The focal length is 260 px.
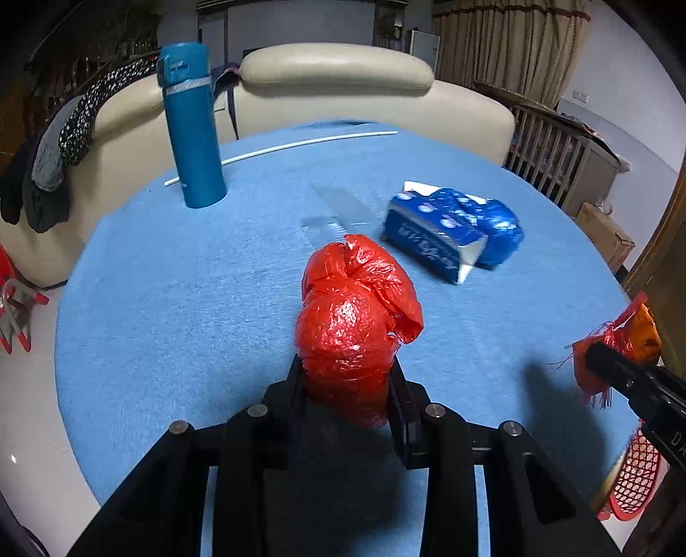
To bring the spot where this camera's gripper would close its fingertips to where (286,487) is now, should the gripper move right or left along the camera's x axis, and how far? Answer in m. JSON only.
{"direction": "left", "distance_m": 0.032}

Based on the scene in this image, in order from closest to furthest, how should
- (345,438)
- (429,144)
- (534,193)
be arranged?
(345,438) < (534,193) < (429,144)

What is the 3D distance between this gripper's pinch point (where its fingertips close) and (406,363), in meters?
0.066

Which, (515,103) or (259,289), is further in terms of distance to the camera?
(515,103)

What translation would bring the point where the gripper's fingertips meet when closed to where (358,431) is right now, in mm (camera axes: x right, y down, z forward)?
(10, 48, 14)

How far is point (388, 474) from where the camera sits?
0.415 feet

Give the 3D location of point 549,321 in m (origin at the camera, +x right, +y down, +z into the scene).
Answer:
(0.207, 0.026, 0.204)

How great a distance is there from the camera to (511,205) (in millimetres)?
365

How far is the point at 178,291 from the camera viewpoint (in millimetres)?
210

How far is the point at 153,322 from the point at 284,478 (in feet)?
0.547

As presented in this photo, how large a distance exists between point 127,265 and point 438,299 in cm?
33.3

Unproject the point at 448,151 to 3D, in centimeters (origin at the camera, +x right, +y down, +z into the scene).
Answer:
(25.5, -34.3, 52.8)

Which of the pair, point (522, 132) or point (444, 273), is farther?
point (522, 132)

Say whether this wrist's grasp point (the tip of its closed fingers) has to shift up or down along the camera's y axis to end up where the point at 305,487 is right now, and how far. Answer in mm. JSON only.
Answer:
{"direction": "down", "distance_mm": 75}

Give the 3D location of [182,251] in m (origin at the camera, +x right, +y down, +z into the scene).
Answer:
(-0.175, -0.048, 0.248)

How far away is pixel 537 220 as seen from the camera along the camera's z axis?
0.346 meters

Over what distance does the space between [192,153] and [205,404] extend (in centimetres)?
28.7

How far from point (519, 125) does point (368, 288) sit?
2.381m

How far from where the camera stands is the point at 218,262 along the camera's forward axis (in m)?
0.238

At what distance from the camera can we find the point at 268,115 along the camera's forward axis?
56.4cm

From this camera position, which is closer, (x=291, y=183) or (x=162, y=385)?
(x=162, y=385)

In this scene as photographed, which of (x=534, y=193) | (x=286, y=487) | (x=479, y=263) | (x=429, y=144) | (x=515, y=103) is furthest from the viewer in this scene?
(x=515, y=103)

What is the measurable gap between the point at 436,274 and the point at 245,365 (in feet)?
0.599

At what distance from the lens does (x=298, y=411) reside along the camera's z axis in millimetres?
86

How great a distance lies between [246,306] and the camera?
0.204 metres

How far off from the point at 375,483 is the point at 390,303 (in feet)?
0.345

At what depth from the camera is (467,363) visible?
0.175 metres
